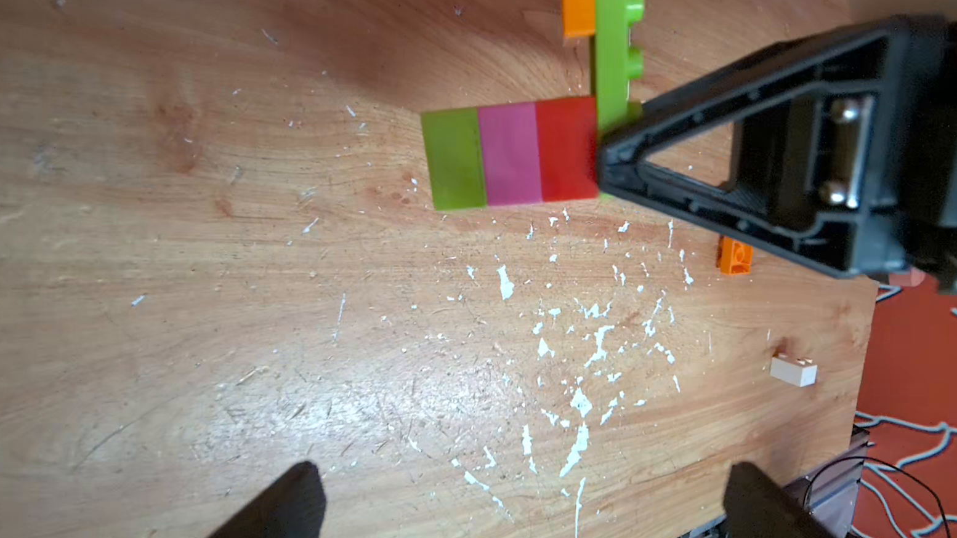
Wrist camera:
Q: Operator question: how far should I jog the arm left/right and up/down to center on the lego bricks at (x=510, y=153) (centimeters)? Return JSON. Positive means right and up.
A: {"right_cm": -0.4, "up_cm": 5.1}
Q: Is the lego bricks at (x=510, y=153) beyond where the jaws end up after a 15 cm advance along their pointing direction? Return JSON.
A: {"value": false}
